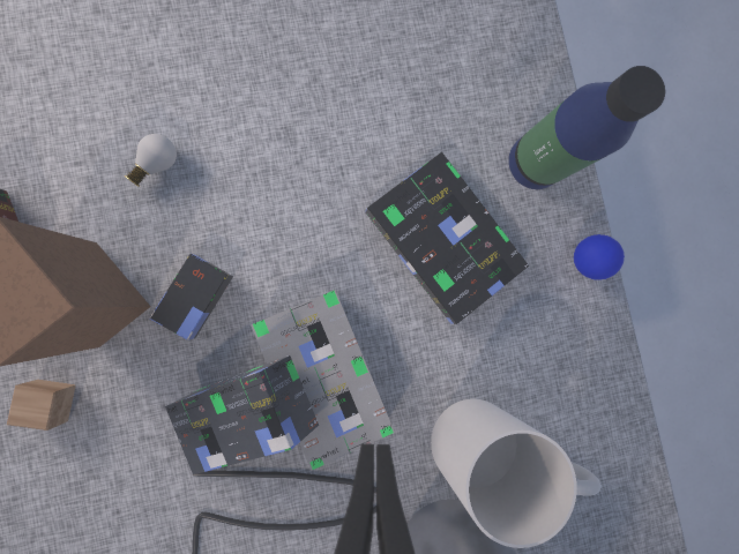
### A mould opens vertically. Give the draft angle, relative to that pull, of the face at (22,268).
90 degrees.

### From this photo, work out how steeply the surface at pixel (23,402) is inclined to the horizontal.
0 degrees.

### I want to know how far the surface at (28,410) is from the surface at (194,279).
6.0 inches.

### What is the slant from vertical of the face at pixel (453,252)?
90 degrees.

